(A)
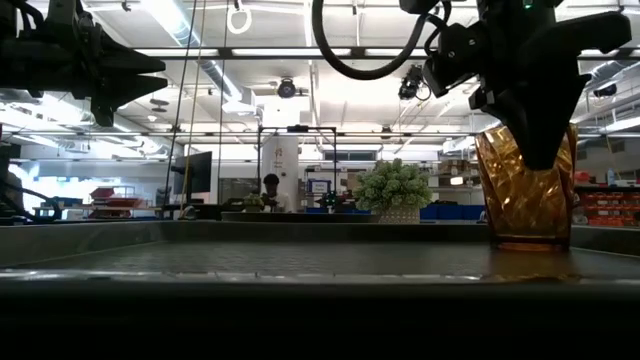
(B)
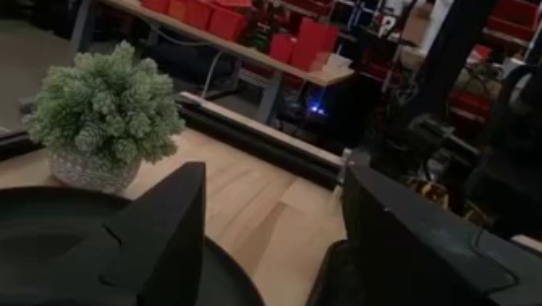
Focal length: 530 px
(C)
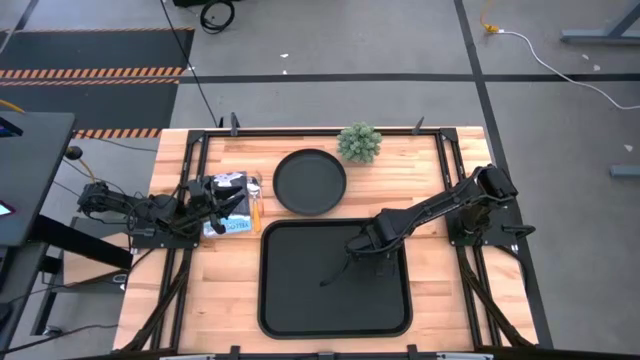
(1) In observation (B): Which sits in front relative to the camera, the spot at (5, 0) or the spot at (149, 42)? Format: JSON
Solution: {"value": "spot at (149, 42)"}
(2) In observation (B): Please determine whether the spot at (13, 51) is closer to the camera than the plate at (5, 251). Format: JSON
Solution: {"value": false}
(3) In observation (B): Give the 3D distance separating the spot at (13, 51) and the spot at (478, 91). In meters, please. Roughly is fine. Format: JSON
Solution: {"value_m": 3.5}
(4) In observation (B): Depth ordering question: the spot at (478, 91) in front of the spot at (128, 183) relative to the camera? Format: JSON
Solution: {"value": false}
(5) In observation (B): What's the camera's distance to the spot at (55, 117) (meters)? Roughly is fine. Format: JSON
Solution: {"value_m": 0.5}
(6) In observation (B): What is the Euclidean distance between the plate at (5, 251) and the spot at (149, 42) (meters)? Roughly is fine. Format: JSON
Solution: {"value_m": 3.3}
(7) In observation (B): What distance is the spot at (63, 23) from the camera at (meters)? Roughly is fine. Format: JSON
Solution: {"value_m": 4.8}
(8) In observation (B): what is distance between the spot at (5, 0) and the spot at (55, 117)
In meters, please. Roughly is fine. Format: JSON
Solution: {"value_m": 5.1}
